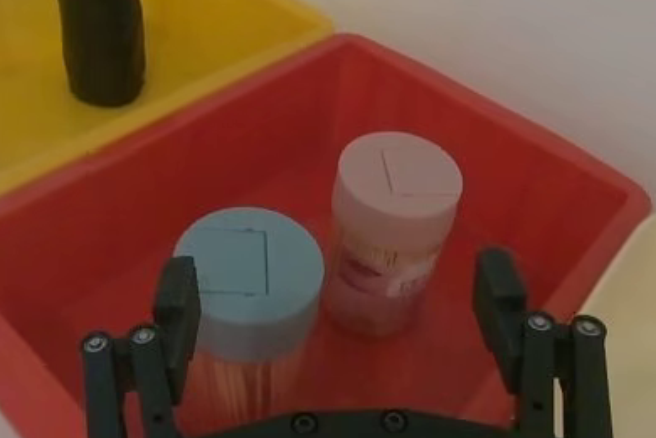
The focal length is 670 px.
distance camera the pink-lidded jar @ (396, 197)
I'd say 22.8 centimetres.
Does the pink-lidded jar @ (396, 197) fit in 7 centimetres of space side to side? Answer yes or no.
yes
